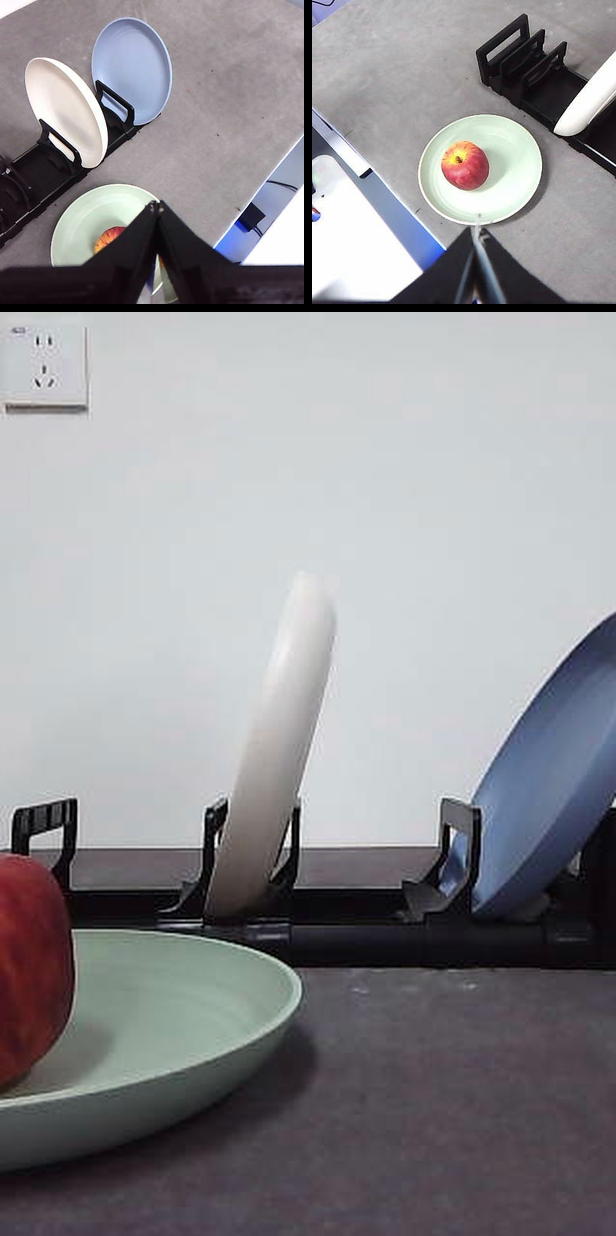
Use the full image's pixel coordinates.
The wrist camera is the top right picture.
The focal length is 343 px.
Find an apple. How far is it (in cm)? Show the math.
Location: (465, 165)
Edges: (447, 148), (483, 184)
Size in the image = √((483 - 447)² + (184 - 148)²) = 51 px
Physical size ≈ 7.8 cm
Depth = focal length × physical size / size in the image = 343 × 7.8 / 51 = 52.5 cm
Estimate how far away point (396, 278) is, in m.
0.510
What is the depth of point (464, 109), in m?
0.636
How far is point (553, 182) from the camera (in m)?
0.540
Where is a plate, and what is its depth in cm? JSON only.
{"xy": [512, 171], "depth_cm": 55.6}
